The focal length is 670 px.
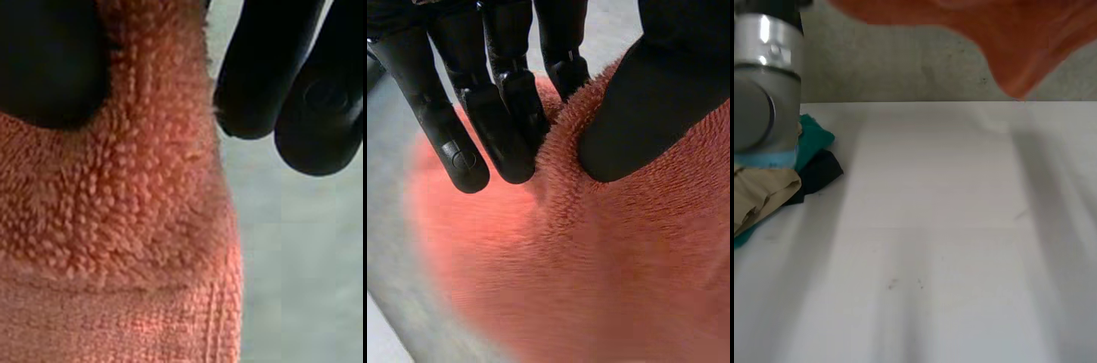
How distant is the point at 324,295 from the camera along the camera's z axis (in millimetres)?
643

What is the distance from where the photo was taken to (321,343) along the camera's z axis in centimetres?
64.0

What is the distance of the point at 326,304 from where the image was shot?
644 mm

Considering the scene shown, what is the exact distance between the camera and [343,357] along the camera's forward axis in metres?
0.65

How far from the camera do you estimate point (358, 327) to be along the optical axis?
65.5 cm

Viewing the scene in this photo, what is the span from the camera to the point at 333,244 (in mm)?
649
